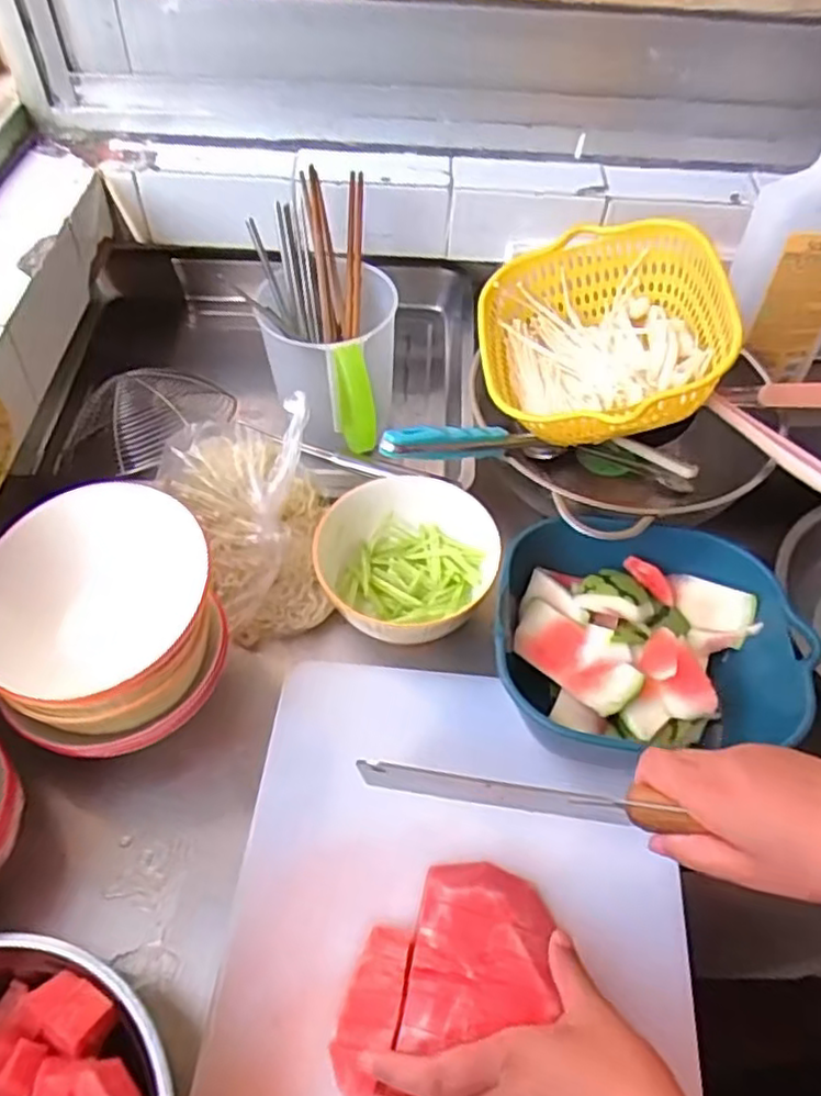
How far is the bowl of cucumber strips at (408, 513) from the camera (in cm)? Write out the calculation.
Endpoints: (311, 557), (501, 557)
True size ≈ 15.5 cm
Apparent size = 501 − 311 = 190 px
Focal length ≈ 740 px
Distance = focal length × true size ÷ apparent size = 740 × 15.5 ÷ 190 = 60.4 cm
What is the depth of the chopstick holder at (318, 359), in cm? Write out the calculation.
Endpoints: (364, 264), (364, 454)
True size ≈ 17.3 cm
Apparent size = 454 − 264 = 190 px
Distance = focal length × true size ÷ apparent size = 740 × 17.3 ÷ 190 = 67.4 cm
